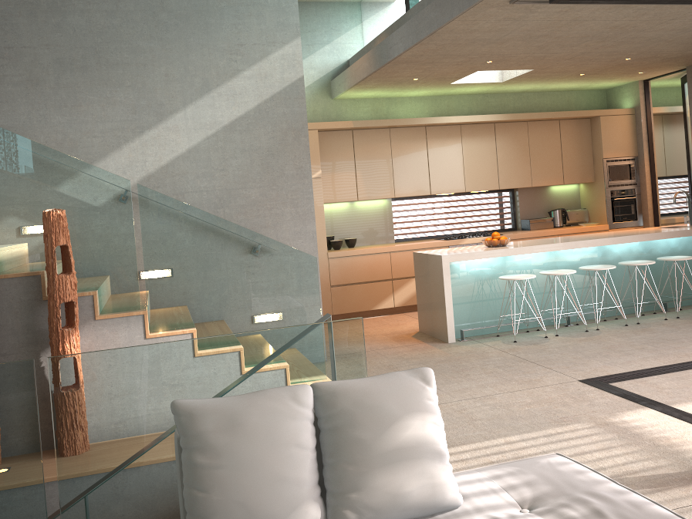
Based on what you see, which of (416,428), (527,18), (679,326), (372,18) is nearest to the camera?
(416,428)

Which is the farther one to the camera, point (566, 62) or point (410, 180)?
point (410, 180)

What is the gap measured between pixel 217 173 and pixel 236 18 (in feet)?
4.84

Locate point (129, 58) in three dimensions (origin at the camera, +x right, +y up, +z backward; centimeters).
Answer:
(-194, 181, -602)

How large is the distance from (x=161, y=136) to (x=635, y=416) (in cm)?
445

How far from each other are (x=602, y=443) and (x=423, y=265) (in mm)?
3632

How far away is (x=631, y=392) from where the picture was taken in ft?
16.1

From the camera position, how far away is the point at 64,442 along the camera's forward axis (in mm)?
2809

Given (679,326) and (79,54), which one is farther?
(679,326)

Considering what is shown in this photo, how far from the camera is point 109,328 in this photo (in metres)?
4.77

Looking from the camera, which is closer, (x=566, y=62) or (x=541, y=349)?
(x=541, y=349)

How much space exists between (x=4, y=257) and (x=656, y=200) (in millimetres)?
8665

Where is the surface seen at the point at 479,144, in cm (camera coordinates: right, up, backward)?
(187, 161, -947)

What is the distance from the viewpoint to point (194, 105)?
20.3 feet

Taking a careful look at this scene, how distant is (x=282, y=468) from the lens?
2.31 metres

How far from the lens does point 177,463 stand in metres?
2.41

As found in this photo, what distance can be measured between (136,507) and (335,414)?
1.07m

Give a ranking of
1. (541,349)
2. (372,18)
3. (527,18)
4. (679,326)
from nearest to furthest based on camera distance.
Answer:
(527,18) → (541,349) → (679,326) → (372,18)

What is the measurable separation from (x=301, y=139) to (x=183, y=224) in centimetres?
193

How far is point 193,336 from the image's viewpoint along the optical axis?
4925 mm

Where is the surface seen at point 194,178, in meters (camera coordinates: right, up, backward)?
(-1.39, 0.75, -6.24)

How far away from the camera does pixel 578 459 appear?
3.83 meters

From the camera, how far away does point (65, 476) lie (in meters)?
2.82
